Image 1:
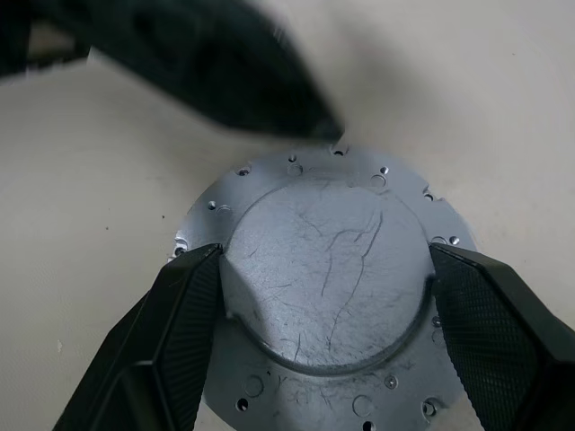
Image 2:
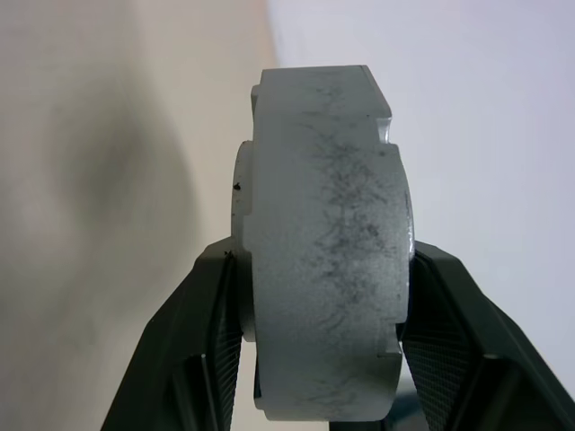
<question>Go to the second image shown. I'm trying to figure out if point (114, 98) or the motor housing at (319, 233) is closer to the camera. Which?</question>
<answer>The motor housing at (319, 233).</answer>
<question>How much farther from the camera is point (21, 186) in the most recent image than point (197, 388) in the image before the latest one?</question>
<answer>1.1 in.</answer>
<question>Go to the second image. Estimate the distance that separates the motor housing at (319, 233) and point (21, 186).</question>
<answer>3.6 in.</answer>
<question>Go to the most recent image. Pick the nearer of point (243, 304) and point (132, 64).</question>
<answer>Point (243, 304).</answer>
